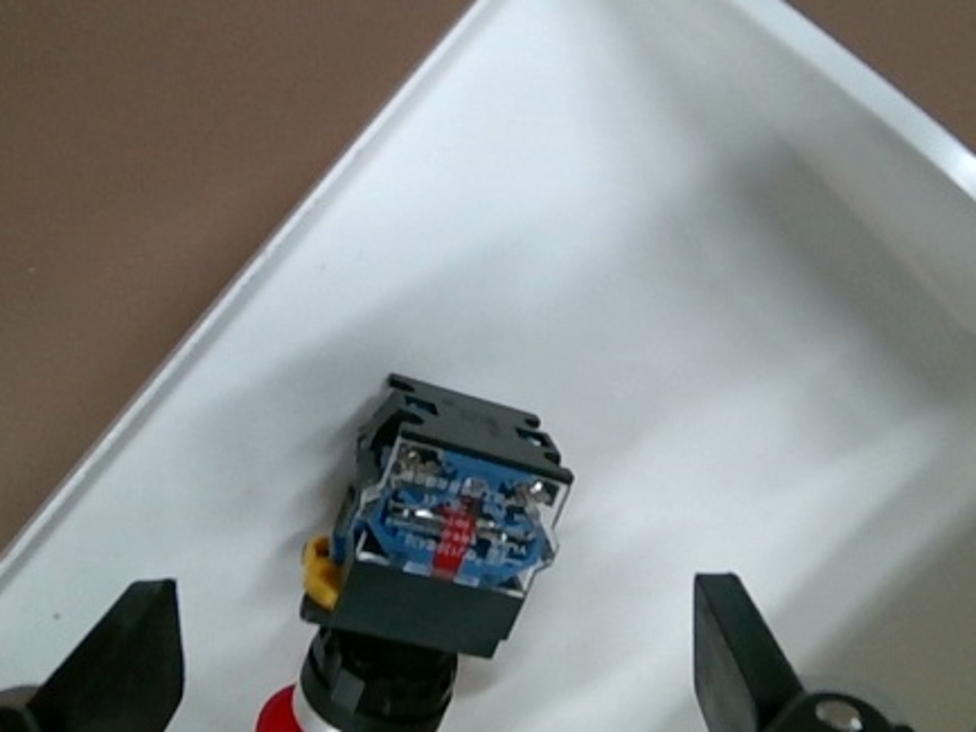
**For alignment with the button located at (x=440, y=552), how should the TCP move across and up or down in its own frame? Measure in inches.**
0.0 in right and 0.5 in up.

